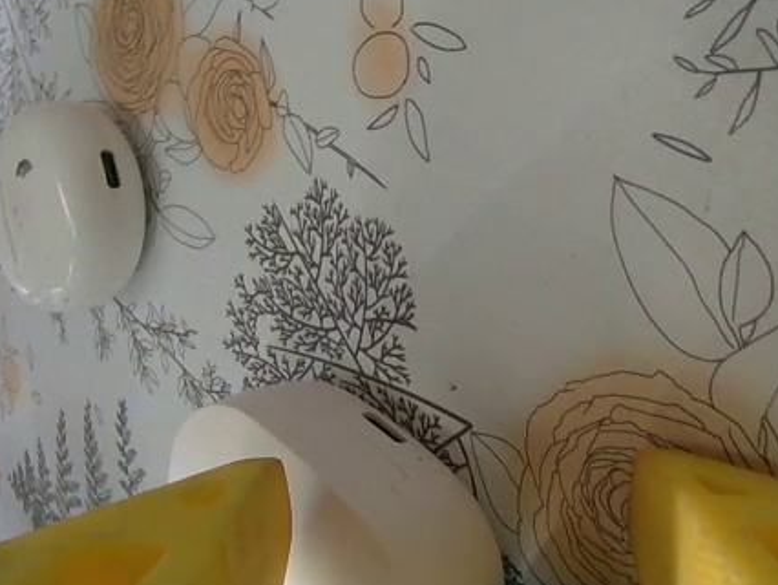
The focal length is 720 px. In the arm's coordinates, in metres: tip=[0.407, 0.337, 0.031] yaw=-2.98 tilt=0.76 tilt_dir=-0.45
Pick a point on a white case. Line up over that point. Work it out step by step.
White case: pixel (367, 510)
Going straight down, the gripper lands at: (526, 453)
Error right in the image ≈ -0.012 m
Error up in the image ≈ -0.004 m
Image right, in the arm's axes = (cos(yaw), sin(yaw)) = (cos(-2.98), sin(-2.98)) = (-0.987, -0.161)
Image up, in the arm's axes = (-sin(yaw), cos(yaw)) = (0.161, -0.987)
Move = error right · image right + error up · image up = -0.012 · (-0.987, -0.161) + (-0.004) · (0.161, -0.987) = (0.011, 0.006) m
New position = tip + move = (0.407, 0.337) + (0.011, 0.006) = (0.418, 0.343) m
Distance to move = √(0.011² + 0.006²) = 0.013 m
Lined up before moving (within 0.02 m)? 0.013 < 0.02, so yes
